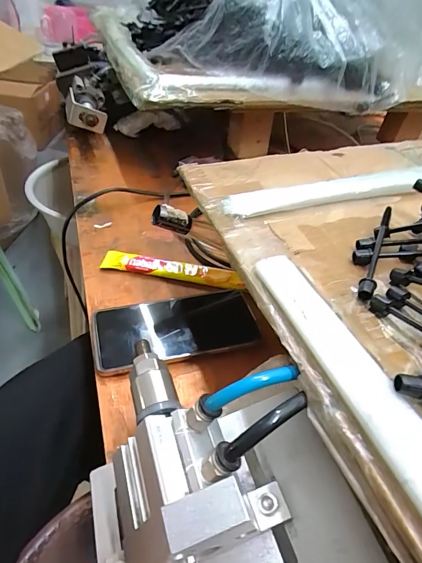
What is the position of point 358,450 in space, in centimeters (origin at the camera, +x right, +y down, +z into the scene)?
(6.5, 7.5, 15.8)

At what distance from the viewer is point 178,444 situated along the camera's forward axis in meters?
0.20

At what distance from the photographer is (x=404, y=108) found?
0.64m

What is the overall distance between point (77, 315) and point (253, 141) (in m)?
0.70

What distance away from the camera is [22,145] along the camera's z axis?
4.842 ft

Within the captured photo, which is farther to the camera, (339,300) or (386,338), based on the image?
(339,300)

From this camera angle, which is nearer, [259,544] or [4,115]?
[259,544]

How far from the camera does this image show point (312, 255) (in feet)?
0.87

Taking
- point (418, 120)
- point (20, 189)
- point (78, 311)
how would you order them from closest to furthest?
point (418, 120) < point (78, 311) < point (20, 189)

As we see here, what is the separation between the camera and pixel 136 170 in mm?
639

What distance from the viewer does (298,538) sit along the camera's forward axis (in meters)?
0.20

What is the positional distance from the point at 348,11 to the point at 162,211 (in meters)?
0.50

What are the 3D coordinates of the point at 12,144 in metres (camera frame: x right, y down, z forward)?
(-0.794, -0.547, 1.426)

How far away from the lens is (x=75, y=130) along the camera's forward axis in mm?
688

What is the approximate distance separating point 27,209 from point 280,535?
155.6 cm

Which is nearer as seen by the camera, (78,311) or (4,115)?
(78,311)

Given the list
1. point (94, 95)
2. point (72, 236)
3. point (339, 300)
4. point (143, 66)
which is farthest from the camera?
point (72, 236)

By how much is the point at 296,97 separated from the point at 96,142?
1.254 ft

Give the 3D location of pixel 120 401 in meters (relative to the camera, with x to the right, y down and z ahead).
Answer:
(-0.079, 0.105, 0.311)

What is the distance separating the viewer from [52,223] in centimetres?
94.0

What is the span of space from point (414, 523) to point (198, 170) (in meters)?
0.32

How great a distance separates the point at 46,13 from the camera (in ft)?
4.25

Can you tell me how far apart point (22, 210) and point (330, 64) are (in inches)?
52.64
